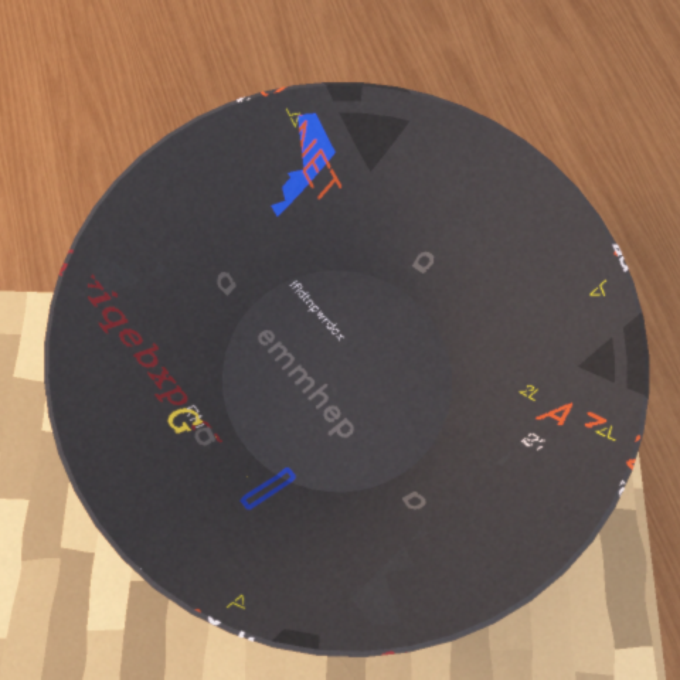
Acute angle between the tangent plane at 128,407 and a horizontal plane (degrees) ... 48°
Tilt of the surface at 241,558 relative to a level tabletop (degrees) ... 48°
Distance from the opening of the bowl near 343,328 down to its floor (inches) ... 2.2 inches
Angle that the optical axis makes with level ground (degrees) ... 71°
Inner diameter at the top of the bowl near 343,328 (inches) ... 7.7 inches
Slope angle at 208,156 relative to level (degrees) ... 50°
